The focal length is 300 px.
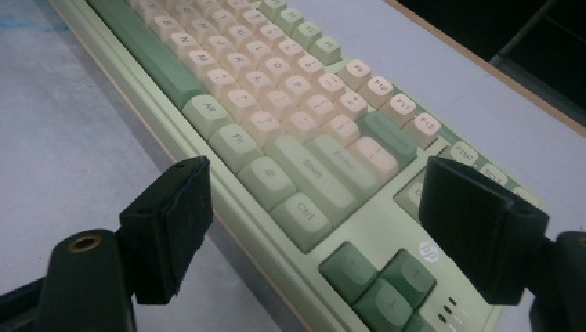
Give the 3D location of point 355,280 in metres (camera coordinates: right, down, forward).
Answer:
(0.024, 0.044, 0.115)

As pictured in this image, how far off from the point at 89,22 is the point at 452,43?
459 mm

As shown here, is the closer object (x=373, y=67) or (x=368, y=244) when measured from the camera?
(x=368, y=244)

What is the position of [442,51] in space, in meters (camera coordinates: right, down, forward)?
(0.183, -0.139, 0.364)

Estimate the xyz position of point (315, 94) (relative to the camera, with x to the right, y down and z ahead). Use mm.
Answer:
(14, -43, 183)

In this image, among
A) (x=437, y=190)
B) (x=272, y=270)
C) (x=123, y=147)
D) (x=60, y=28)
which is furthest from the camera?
(x=60, y=28)

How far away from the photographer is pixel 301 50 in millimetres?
196

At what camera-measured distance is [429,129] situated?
0.178 metres

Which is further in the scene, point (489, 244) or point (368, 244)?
point (368, 244)

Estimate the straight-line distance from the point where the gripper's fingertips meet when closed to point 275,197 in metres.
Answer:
0.025

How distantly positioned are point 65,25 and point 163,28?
0.078 m

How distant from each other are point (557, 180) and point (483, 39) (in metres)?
1.474

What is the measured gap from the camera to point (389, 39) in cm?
34.0

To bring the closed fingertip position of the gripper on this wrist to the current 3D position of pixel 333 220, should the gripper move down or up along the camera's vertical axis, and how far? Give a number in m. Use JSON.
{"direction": "down", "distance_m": 0.018}

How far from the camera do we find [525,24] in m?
1.274

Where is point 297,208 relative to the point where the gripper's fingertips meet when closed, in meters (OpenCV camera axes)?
(-0.007, 0.011, 0.015)

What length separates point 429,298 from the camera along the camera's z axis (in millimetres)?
125

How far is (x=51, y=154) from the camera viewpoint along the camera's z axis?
0.141 meters

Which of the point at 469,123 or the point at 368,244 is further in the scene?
the point at 469,123

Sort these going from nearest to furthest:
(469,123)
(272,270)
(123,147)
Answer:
(272,270) < (123,147) < (469,123)

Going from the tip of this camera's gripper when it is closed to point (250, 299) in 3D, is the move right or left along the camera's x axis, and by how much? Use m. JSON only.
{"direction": "left", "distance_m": 0.027}

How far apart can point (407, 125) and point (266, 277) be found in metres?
0.122

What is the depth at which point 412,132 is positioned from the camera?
0.592 feet

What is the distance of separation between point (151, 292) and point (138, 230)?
1.5cm

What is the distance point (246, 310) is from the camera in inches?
4.90

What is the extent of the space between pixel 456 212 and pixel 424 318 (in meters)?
0.063

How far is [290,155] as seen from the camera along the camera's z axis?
143 millimetres
